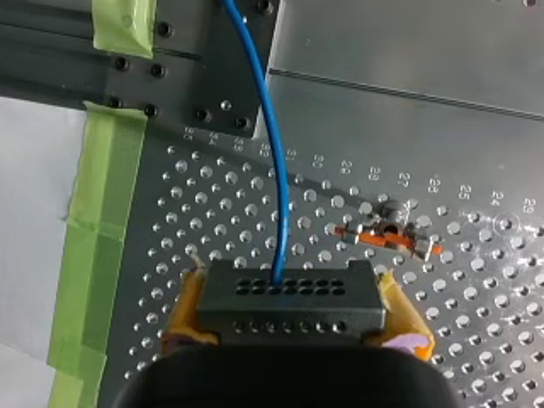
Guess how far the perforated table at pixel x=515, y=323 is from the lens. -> 0.334m
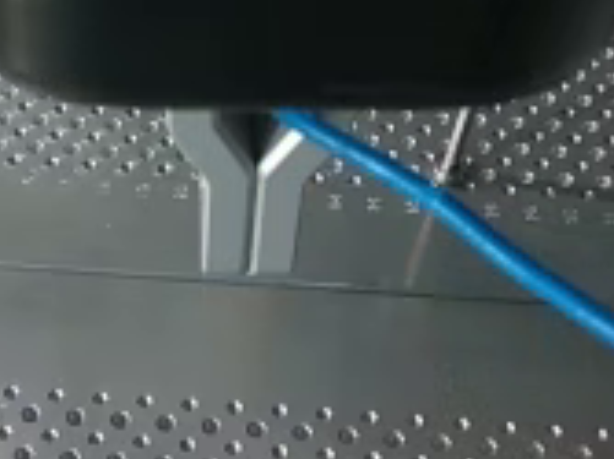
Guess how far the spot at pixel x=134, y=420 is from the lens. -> 0.489m
